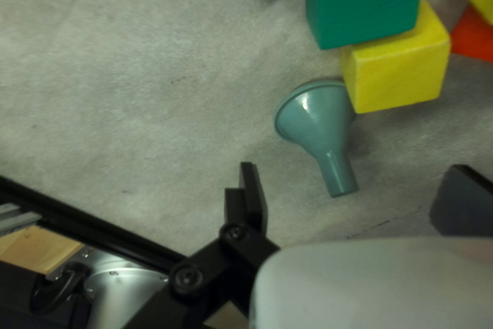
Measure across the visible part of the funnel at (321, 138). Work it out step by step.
True size ~ 6.9 cm
Opposite edges: (302, 86), (342, 195)
Size in the image = sqrt((342 - 302)**2 + (195 - 86)**2) = 116 px
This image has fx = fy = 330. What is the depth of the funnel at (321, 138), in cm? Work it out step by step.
Distance = focal length * true size / size in the image = 330 * 6.9 / 116 = 19.6 cm
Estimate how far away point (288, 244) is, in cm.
33.6
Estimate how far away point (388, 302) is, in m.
0.066
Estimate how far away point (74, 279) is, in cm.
35.2
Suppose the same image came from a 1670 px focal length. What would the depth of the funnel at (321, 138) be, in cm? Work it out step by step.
Distance = focal length * true size / size in the image = 1670 * 6.9 / 116 = 99.3 cm
